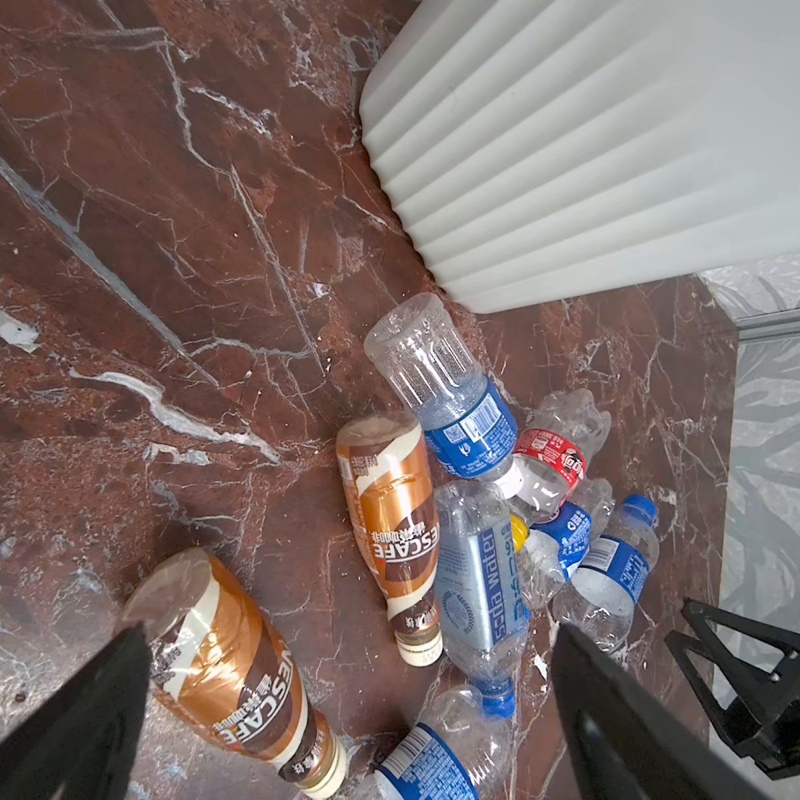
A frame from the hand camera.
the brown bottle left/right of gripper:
left
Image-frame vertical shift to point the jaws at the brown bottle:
down
